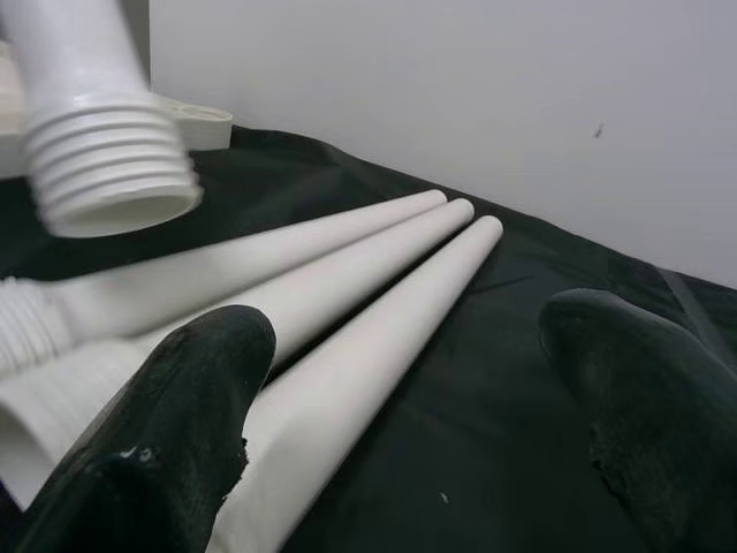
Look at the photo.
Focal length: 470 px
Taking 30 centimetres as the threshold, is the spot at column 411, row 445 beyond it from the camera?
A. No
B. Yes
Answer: A
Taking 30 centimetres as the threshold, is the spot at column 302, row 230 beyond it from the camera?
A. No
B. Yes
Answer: A
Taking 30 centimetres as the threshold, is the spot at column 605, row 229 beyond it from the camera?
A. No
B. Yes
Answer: B
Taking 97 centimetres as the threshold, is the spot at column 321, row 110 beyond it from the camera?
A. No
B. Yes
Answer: A
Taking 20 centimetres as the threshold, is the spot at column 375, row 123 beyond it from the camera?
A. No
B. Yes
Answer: B
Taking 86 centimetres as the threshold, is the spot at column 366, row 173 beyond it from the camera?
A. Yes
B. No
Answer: B
